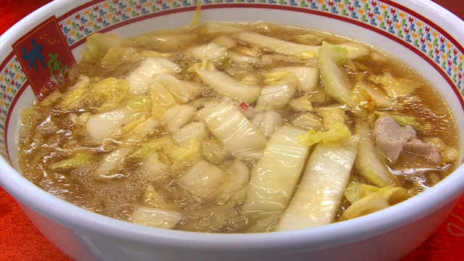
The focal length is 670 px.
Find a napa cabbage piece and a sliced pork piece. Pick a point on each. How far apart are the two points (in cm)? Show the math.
Napa cabbage piece: pixel (320, 186), depth ≈ 26.1 cm
Sliced pork piece: pixel (402, 141), depth ≈ 28.4 cm
Offset across the image ≈ 4.1 cm
Depth offset = 28.4 - 26.1 = 2.3 cm
Distance = √(offset across the image² + depth offset²) = √(4.1² + 2.3²) = 4.7 cm
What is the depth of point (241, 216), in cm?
25.8
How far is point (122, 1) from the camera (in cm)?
36.4
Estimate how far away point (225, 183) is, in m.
0.270
